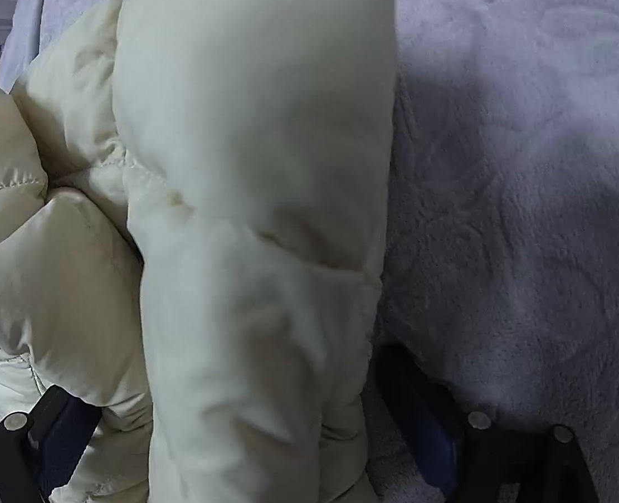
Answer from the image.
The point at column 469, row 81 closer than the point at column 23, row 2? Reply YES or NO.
YES.

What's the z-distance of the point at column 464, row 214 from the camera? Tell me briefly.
Depth: 7.9 cm.

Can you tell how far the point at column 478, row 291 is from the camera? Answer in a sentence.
I'd say 7.8 cm.

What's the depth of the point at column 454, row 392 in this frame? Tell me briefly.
Somewhere near 8.2 cm.

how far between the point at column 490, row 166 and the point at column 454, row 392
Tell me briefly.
approx 5.8 cm

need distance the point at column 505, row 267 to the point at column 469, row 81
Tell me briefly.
4.6 cm

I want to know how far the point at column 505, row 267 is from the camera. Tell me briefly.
Estimated at 7.3 cm.

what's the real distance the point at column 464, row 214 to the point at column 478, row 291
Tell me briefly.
approx 1.9 cm

